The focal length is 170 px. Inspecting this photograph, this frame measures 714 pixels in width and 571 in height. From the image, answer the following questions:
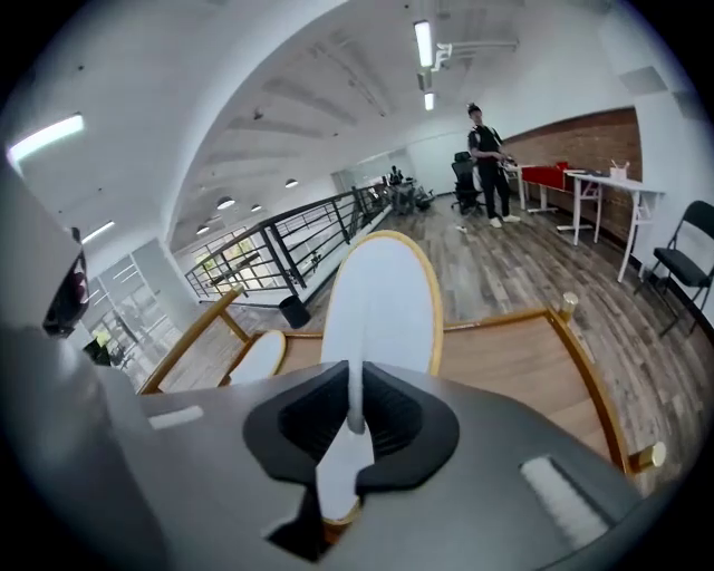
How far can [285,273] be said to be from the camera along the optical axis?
175.8 cm

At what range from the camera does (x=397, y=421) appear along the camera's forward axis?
7.1 cm

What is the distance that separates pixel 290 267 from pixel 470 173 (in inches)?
142.83

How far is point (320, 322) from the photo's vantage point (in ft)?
4.895

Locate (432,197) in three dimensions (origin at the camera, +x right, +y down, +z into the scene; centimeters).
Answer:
(203.2, -216.2, 410.5)

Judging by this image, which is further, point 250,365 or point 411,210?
point 411,210

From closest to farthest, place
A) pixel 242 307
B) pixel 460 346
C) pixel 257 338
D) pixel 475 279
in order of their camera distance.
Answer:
pixel 460 346
pixel 257 338
pixel 475 279
pixel 242 307

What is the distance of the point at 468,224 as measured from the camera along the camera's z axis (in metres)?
2.375

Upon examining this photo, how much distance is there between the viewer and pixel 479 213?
2665mm

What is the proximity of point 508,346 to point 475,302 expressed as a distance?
1.100 metres

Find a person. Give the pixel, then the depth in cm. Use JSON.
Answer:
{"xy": [488, 168], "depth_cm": 166.7}

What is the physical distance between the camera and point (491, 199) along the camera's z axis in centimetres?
186.7

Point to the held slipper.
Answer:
(378, 300)

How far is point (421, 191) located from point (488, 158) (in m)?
2.734

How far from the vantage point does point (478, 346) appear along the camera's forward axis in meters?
0.202

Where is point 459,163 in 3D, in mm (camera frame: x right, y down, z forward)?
(2010, -2260, 2647)

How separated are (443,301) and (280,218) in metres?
1.853

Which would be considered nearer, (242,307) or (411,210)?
(242,307)

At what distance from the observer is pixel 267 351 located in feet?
1.078
